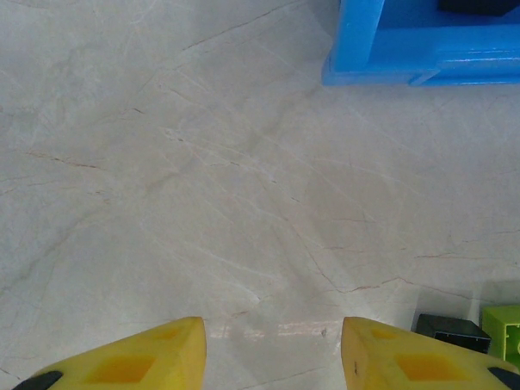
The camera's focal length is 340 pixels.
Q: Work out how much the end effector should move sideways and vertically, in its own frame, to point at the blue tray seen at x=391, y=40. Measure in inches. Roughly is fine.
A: 2in right, 3in up
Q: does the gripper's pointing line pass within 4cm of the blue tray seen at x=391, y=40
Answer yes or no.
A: No
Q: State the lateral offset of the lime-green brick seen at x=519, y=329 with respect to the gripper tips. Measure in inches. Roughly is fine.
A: 5in right
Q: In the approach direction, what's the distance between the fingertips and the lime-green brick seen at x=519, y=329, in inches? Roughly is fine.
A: Approx. 3in
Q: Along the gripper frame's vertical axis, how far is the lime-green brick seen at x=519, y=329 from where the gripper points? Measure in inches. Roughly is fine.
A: 3in down
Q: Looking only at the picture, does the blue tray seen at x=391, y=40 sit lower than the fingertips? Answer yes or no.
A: No
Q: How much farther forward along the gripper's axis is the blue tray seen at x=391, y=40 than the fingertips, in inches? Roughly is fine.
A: Approx. 3in
